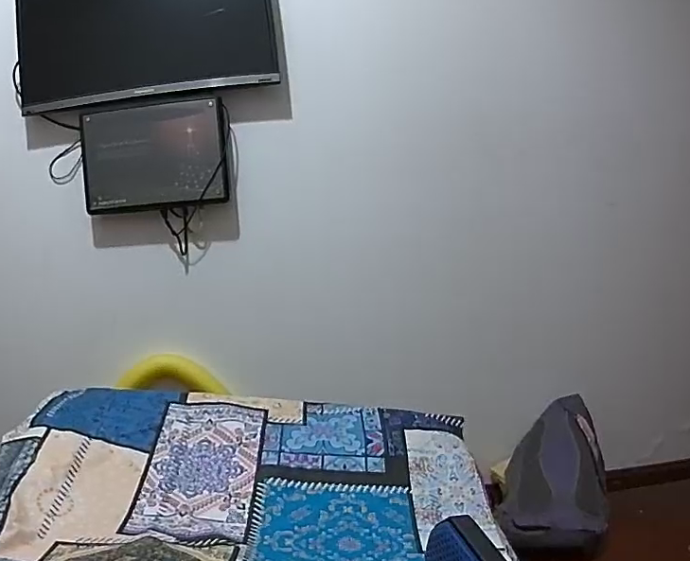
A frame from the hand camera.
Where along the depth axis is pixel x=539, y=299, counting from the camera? about 172 cm
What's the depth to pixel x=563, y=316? about 173 cm
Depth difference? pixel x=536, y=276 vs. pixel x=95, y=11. about 29 cm
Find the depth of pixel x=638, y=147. about 170 cm
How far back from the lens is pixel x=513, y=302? about 171 cm
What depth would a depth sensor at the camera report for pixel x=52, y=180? about 153 cm
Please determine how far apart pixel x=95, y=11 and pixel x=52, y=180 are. about 52 cm
